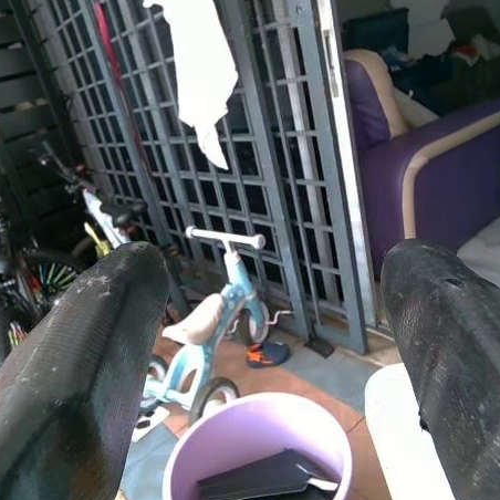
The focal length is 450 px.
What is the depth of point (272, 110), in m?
1.148
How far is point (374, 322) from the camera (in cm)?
135.2
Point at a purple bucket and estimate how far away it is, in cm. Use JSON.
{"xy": [256, 426], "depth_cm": 89.2}
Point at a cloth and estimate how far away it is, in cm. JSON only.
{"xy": [206, 73], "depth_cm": 111.2}
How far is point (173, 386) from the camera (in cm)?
121.6
